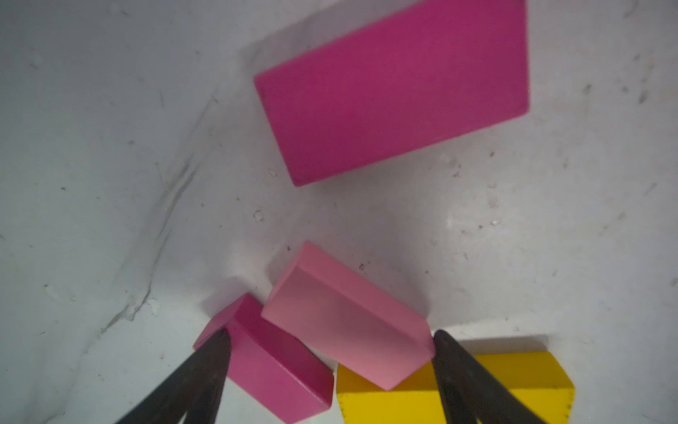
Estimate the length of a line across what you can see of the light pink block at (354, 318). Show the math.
True span ≈ 3.2 cm
Endpoints: (330, 357), (376, 286)
Apparent span = √((376 − 330)² + (357 − 286)²) = 85 px
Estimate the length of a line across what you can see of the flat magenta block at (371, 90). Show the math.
True span ≈ 5.9 cm
Endpoints: (270, 123), (526, 40)
Apparent span = √((526 − 270)² + (123 − 40)²) = 269 px
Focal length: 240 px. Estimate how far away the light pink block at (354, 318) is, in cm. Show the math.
Depth = focal length × true span ÷ apparent span = 240 × 3.2 ÷ 85 = 9.0 cm
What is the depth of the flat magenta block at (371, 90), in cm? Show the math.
Depth = focal length × true span ÷ apparent span = 240 × 5.9 ÷ 269 = 5.3 cm
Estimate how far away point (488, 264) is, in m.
0.088
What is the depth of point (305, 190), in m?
0.083
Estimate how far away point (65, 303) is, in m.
0.122
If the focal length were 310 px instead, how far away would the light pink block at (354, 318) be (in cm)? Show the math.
Depth = focal length × true span ÷ apparent span = 310 × 3.2 ÷ 85 = 11.7 cm
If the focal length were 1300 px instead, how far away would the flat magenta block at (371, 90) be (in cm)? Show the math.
Depth = focal length × true span ÷ apparent span = 1300 × 5.9 ÷ 269 = 28.5 cm
